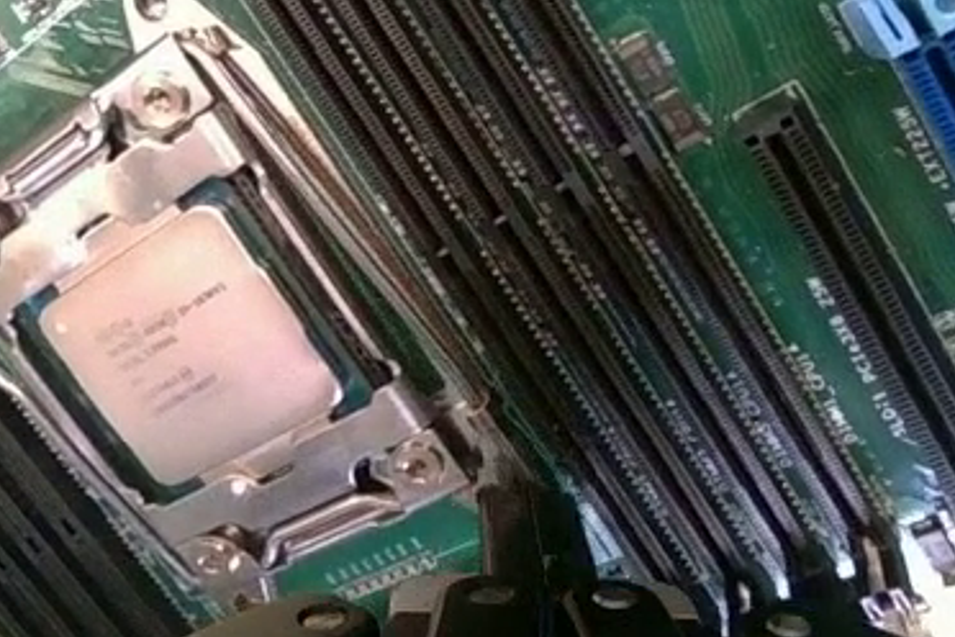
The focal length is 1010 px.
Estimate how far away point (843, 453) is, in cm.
15.0
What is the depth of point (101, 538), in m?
0.19
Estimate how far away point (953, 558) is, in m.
0.15
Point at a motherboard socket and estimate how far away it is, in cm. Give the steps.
Position in the image: (186, 368)
Opposite edges: (65, 119), (310, 553)
Size in pixels = sqrt((310 - 65)^2 + (553 - 119)^2) = 498 px
Real size ≈ 8.4 cm
Depth = focal length * real size / size in pixels = 1010 * 8.4 / 498 = 17.0 cm
